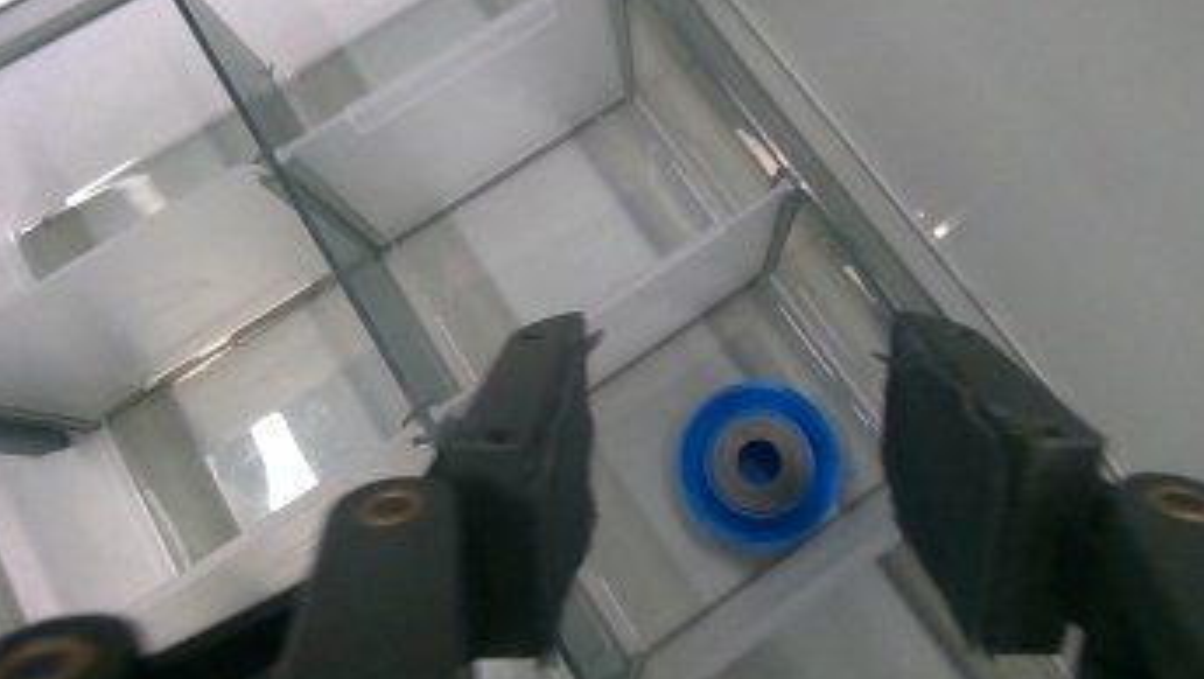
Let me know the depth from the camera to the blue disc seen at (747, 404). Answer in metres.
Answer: around 0.14 meters
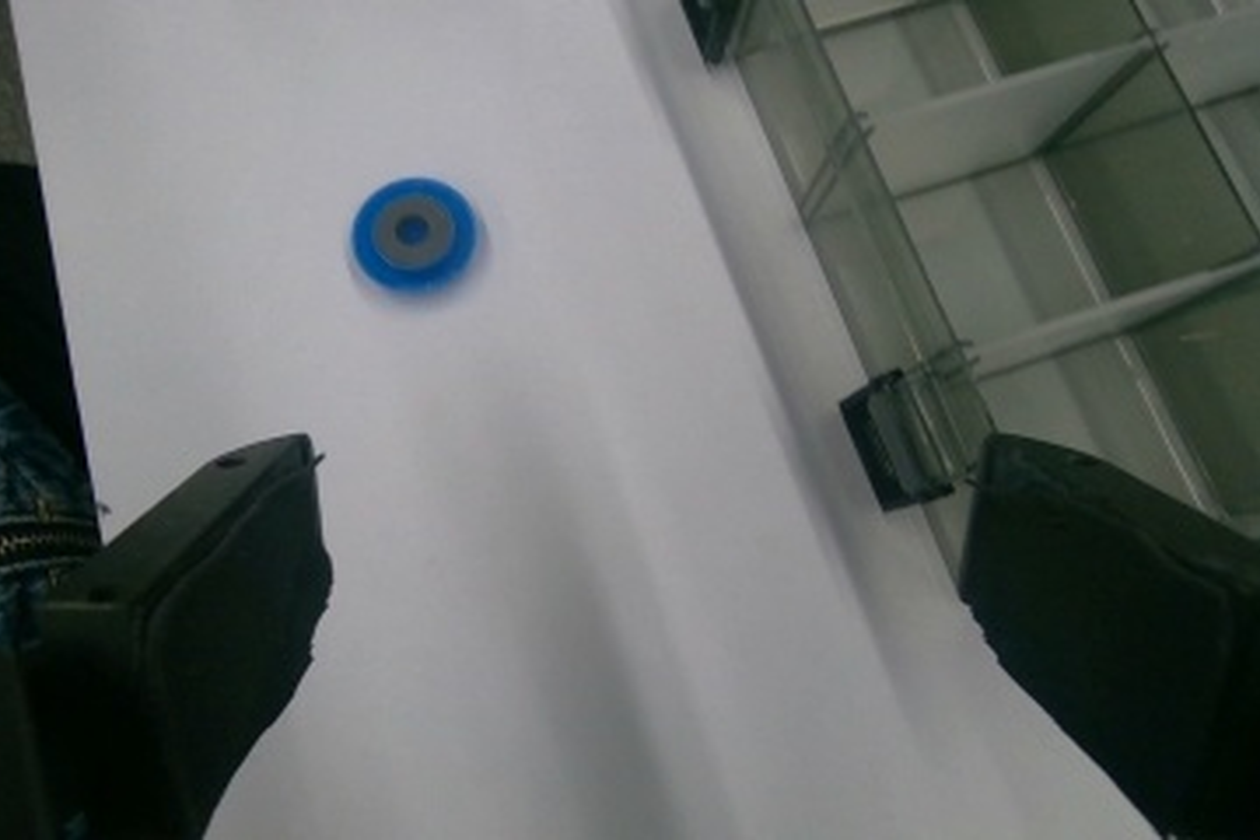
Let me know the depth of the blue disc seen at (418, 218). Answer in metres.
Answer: around 0.18 meters
